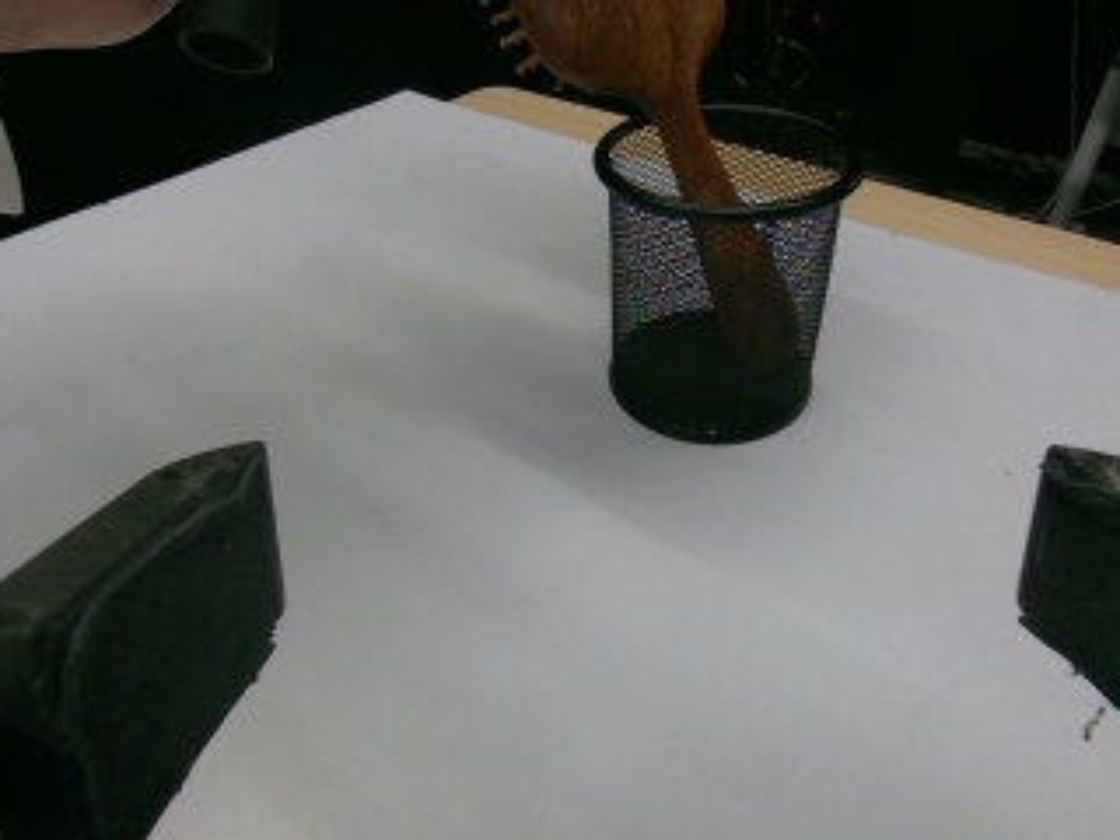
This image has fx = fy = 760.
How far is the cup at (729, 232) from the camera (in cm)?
28.3
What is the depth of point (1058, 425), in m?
0.288
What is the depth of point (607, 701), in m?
0.214
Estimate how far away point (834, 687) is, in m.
0.214
